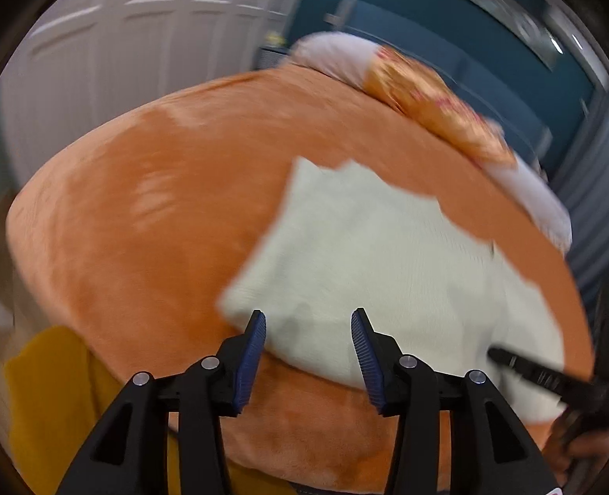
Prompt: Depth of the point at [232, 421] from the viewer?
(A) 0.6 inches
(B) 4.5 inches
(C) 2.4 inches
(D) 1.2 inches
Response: (B) 4.5 inches

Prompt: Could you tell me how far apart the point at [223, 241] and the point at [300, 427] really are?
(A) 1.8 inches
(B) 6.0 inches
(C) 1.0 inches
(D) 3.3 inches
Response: (B) 6.0 inches

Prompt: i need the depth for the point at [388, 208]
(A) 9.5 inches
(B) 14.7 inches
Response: (A) 9.5 inches

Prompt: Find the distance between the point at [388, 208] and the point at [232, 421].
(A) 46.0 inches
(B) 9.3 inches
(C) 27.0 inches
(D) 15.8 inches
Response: (B) 9.3 inches

